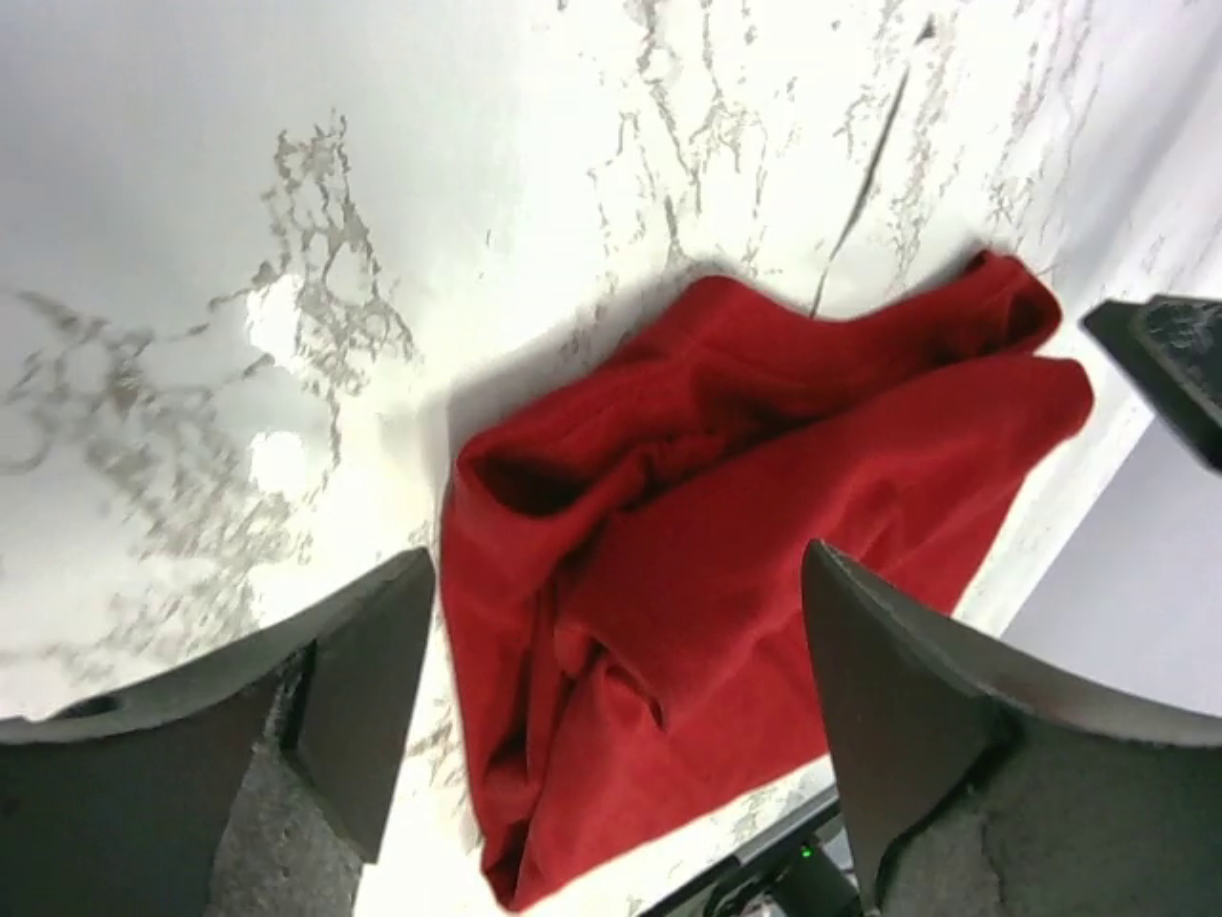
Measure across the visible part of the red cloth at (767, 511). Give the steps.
True size: about 26.6 cm
Edge pixels: (464, 723), (1058, 309)
Apparent size = sqrt((1058 - 464)^2 + (723 - 309)^2) = 724 px
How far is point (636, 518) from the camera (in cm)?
19.2
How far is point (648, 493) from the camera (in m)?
0.203
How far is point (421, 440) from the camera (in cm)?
17.2
